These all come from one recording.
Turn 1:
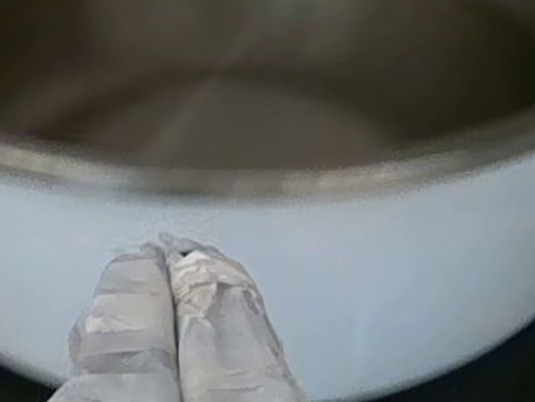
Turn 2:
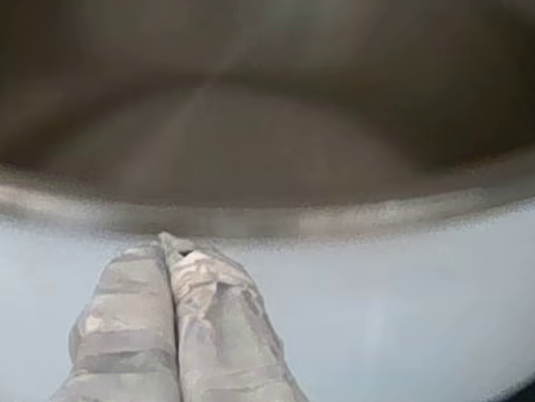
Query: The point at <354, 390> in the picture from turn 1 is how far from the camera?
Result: Around 10.6 inches
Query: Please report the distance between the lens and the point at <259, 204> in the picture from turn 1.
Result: Around 8.0 inches
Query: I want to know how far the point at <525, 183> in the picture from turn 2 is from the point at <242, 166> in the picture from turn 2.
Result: Around 6.8 inches
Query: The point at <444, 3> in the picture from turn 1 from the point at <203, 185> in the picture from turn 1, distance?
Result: Around 9.8 inches
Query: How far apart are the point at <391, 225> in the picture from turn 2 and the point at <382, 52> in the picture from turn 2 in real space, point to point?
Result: Around 8.7 inches
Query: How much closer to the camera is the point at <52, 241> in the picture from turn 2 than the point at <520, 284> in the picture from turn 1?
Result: 3.7 inches
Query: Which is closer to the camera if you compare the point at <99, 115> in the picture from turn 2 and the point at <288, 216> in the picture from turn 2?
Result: The point at <288, 216> in the picture from turn 2
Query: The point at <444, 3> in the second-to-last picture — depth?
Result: Around 16.3 inches
